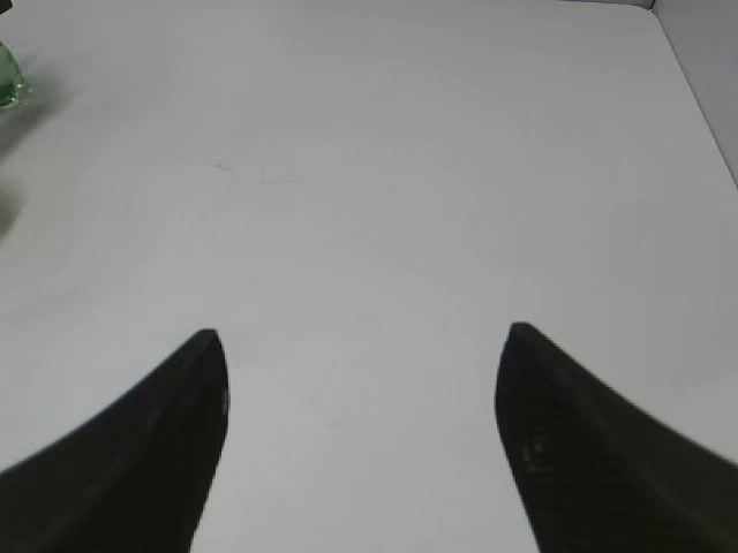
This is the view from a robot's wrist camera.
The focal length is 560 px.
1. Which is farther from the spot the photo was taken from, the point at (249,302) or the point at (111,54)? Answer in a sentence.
Checking the point at (249,302) against the point at (111,54), the farther from the camera turns out to be the point at (111,54).
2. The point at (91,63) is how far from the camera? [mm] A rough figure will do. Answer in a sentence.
The point at (91,63) has a depth from the camera of 524 mm.
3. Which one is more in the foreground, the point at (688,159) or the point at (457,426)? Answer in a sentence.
For the point at (688,159) versus the point at (457,426), closer to the camera is the point at (457,426).
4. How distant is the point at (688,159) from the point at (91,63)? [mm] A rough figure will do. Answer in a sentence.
Measured in 3D, the distance from the point at (91,63) to the point at (688,159) is 528 mm.
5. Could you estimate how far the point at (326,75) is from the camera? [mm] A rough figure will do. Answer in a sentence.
The point at (326,75) sits 522 mm from the camera.
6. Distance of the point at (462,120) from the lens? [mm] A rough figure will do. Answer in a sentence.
From the viewpoint of this photo, the point at (462,120) is 488 mm away.
